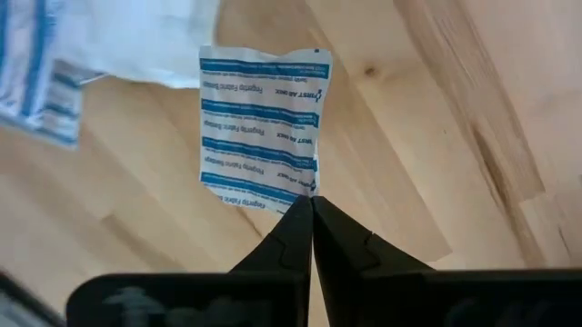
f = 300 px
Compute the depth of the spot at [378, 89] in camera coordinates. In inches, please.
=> 5.7 in
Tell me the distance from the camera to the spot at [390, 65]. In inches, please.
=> 5.6 in
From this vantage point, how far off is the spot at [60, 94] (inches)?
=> 6.1 in
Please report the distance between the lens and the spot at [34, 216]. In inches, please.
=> 7.5 in
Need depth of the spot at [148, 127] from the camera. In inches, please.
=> 6.3 in
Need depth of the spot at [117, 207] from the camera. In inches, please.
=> 7.2 in
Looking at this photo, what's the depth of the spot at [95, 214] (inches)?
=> 7.3 in
